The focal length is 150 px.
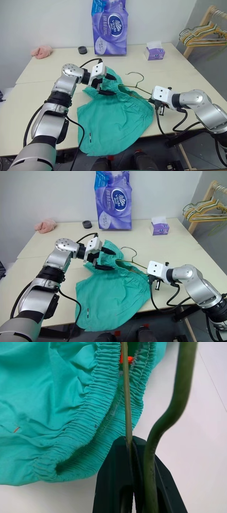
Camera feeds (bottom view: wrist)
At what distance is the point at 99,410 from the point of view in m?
0.10

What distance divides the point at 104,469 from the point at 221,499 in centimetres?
26.0

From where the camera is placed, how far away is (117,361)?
0.11 m

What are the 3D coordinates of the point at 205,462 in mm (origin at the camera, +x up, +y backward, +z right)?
(-56, -229, 146)

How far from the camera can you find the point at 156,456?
71 millimetres

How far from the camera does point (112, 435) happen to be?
11.6cm

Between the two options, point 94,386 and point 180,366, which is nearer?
point 180,366

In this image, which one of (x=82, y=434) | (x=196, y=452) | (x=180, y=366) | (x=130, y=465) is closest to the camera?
(x=180, y=366)

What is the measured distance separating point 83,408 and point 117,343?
0.05 meters

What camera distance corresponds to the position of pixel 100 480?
0.06m

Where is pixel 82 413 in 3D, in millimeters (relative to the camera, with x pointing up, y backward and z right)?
(10, -103, -22)

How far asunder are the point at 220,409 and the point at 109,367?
0.26 meters

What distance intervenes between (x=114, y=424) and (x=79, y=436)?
32 millimetres

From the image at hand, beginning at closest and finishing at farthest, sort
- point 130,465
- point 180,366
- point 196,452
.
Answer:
point 180,366, point 130,465, point 196,452

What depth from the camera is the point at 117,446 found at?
76 millimetres

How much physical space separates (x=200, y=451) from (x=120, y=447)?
205 millimetres

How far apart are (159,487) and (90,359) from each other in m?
0.10

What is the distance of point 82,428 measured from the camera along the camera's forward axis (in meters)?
0.10

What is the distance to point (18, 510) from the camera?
0.489 ft

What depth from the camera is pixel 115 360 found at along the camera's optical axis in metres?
0.11

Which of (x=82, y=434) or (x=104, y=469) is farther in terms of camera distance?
(x=82, y=434)

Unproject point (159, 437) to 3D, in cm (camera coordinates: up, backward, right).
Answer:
(-0.4, -6.0, 1.9)

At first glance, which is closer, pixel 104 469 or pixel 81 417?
pixel 104 469
